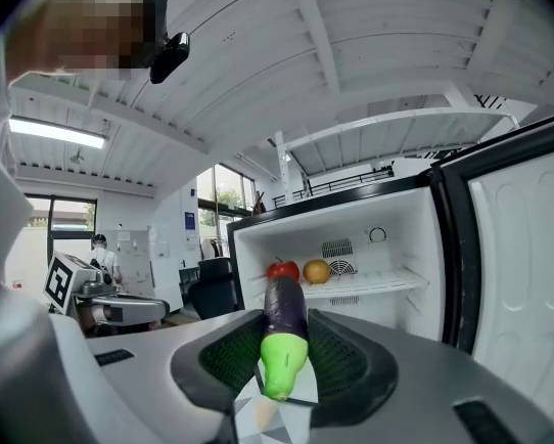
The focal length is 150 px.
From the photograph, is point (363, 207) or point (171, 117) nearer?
point (363, 207)

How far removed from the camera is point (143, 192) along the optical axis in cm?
266.0

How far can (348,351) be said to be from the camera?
0.06 metres

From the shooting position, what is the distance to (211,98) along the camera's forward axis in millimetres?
1426

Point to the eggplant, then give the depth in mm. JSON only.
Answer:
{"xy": [286, 315], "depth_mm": 100}

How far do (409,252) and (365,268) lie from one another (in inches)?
5.37

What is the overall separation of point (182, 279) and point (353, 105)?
412.5cm

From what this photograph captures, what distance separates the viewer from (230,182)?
5.21 m

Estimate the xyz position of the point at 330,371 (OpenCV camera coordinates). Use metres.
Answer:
(0.029, 0.084, 0.062)

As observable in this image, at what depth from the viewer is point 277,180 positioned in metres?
6.42

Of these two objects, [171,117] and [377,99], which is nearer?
[377,99]

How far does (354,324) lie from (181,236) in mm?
3919

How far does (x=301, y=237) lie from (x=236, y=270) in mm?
231

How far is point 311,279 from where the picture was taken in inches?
13.64

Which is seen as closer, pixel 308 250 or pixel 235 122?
pixel 308 250

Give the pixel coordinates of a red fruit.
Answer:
(283,271)

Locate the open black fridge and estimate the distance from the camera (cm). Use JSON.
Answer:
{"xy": [367, 227], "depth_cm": 38.9}

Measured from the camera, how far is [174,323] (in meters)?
2.05

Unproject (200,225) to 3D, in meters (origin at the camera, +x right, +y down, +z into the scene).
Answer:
(-2.043, 0.078, 3.935)

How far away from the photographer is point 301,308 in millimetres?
107
